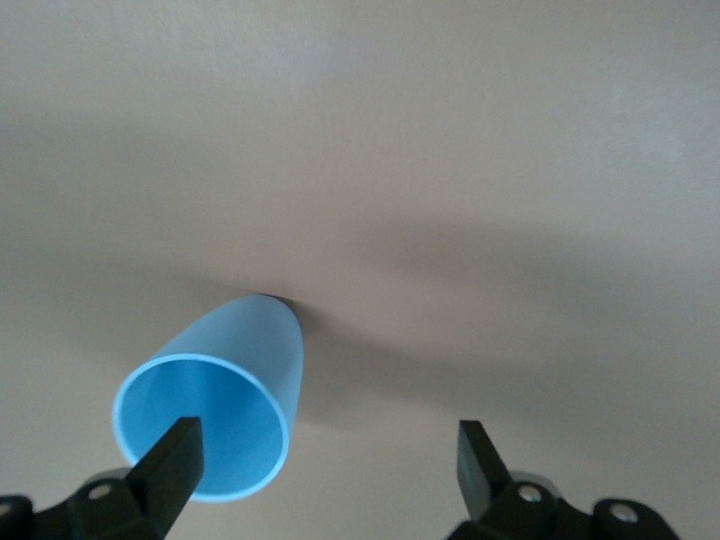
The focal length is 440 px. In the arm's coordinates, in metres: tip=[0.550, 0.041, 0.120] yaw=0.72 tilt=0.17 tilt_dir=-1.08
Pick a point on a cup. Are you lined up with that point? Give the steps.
Cup: at (221, 399)
Spot straight below the gripper: (351, 310)
Error right in the picture ≈ -0.076 m
Error up in the picture ≈ -0.043 m
Picture right, in the arm's axes = (cos(yaw), sin(yaw)) = (cos(0.72), sin(0.72)) = (0.752, 0.659)
Picture up, in the arm's axes = (-sin(yaw), cos(yaw)) = (-0.659, 0.752)
Move = error right * picture right + error up * picture up = -0.076 * (0.752, 0.659) + (-0.043) * (-0.659, 0.752) = (-0.029, -0.082) m
New position = tip + move = (0.550, 0.041) + (-0.029, -0.082) = (0.521, -0.041) m
Distance to move = sqrt((-0.029)^2 + (-0.082)^2) = 0.087 m
Lined up (within 0.02 m)? 0.087 >= 0.02, so no
